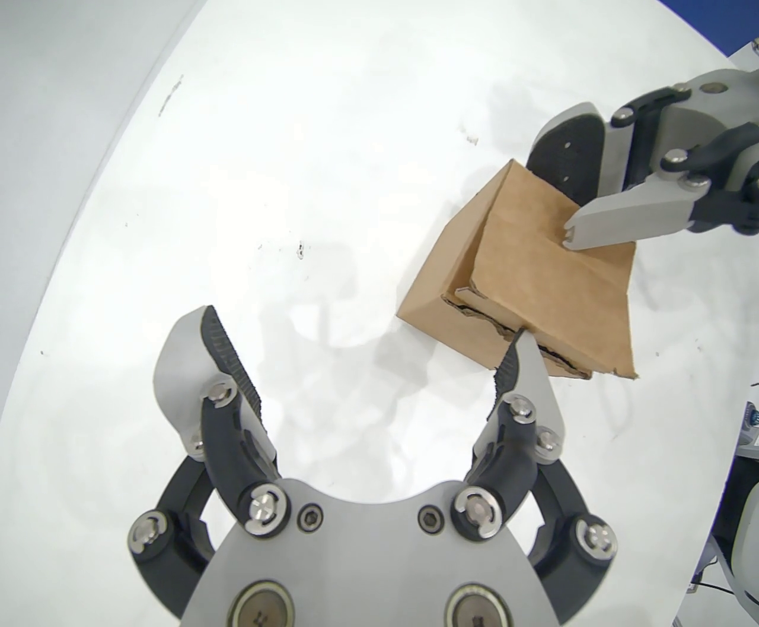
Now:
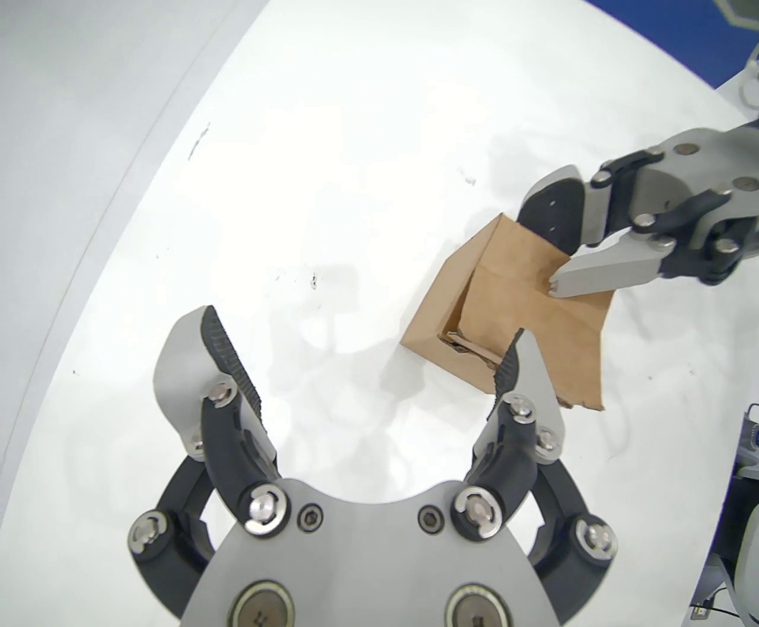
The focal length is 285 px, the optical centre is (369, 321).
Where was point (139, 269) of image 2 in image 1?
[107, 239]
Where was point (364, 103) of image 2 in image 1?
[355, 52]
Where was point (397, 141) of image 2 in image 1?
[392, 94]
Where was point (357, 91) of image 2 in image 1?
[346, 39]
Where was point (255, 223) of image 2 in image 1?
[234, 186]
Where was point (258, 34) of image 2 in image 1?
out of view
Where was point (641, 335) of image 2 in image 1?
[650, 309]
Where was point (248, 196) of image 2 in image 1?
[226, 156]
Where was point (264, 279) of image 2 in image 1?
[245, 249]
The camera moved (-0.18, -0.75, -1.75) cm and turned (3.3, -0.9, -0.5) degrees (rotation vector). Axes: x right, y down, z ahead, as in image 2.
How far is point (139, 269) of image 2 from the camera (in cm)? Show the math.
Match in image 1: (107, 239)
Lens distortion: too large to triangulate
Estimated depth ≈ 20.4 cm
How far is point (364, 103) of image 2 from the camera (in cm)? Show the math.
Match in image 1: (355, 52)
Lens distortion: too large to triangulate
Estimated depth ≈ 23.9 cm
